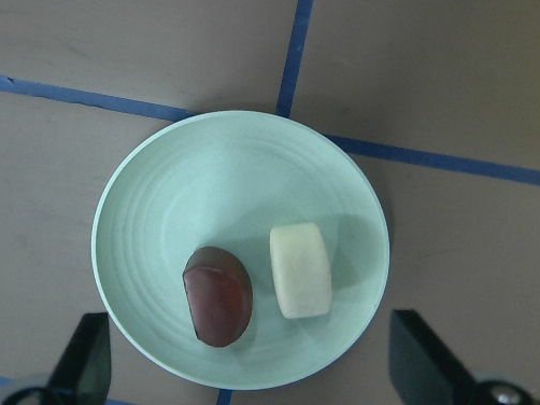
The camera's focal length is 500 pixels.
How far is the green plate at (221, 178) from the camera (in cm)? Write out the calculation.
Physical size ≈ 19.8 cm
Edges: (91, 249), (387, 249)
Apparent size = 387 - 91 = 296 px
Depth = focal length × physical size / apparent size = 500 × 19.8 / 296 = 33.4 cm
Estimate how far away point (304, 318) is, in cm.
36.1
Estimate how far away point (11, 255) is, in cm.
37.7
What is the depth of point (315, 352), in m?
0.351
